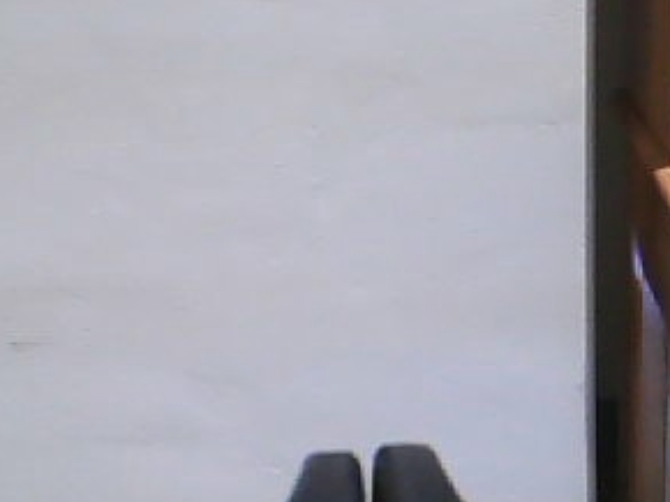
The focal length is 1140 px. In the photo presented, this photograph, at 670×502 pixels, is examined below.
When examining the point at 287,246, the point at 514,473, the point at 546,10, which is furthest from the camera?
the point at 514,473

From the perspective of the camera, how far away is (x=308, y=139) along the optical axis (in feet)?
2.751

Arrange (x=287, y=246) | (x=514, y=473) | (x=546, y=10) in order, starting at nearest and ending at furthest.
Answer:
1. (x=546, y=10)
2. (x=287, y=246)
3. (x=514, y=473)

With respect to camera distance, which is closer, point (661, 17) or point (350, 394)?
point (661, 17)

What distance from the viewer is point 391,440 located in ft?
3.066

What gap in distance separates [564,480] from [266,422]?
0.248 metres

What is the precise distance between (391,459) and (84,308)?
2.669ft

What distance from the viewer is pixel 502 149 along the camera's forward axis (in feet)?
2.727

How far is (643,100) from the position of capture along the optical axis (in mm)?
920

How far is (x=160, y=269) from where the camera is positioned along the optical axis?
2.911ft

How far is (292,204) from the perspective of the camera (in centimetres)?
85.9

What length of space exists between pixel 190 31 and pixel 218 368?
27.0cm

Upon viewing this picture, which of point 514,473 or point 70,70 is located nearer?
point 70,70

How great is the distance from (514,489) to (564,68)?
1.164 feet

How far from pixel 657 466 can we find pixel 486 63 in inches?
20.40

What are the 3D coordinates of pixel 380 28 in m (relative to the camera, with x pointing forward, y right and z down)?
(0.803, 0.032, -0.156)

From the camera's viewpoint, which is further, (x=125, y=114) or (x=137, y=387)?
(x=137, y=387)

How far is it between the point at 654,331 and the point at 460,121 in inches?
12.79

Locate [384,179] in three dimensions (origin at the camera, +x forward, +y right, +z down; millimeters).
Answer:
(847, 37, -53)

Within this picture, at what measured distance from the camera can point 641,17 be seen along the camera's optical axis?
0.899 m

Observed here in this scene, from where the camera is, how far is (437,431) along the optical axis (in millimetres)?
929

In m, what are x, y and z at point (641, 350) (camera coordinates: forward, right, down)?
(1.044, 0.279, 0.091)

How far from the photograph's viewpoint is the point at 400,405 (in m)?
0.922
